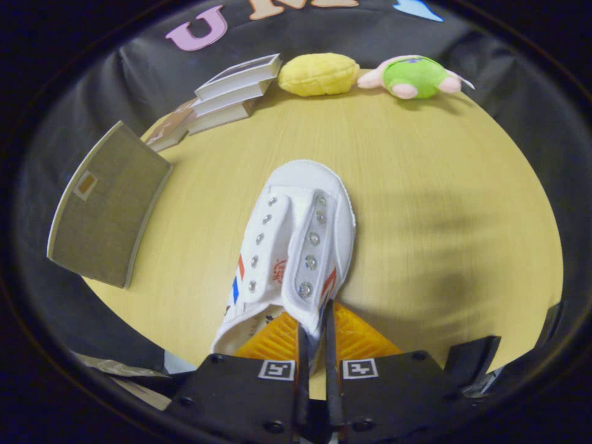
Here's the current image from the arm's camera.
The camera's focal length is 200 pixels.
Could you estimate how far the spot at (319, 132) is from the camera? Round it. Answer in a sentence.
The distance from the camera to the spot at (319, 132) is 28 centimeters.
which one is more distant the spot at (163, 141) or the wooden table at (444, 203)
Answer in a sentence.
Between the spot at (163, 141) and the wooden table at (444, 203), the greater distance from the camera belongs to the spot at (163, 141).
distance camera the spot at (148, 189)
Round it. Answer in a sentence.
The spot at (148, 189) is at a depth of 30 centimeters.
